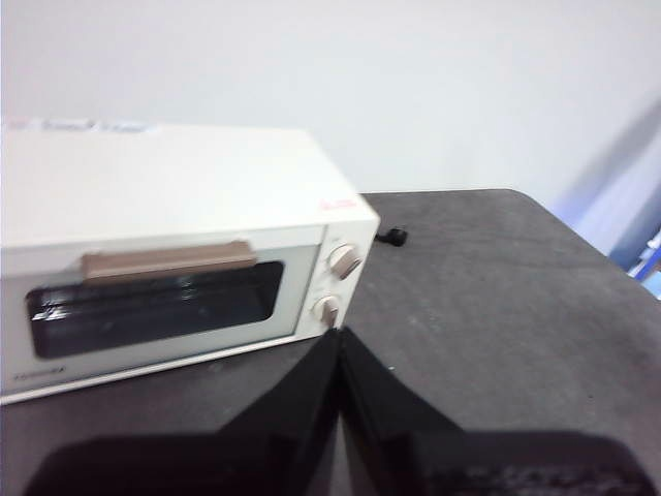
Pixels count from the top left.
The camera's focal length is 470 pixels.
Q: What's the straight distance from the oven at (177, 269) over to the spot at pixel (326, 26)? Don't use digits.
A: fifty centimetres
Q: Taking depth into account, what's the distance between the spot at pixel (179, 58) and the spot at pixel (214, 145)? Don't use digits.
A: twenty-one centimetres
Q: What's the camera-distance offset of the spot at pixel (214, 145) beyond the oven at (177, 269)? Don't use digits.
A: fifteen centimetres
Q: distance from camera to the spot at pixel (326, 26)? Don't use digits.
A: seventy-one centimetres
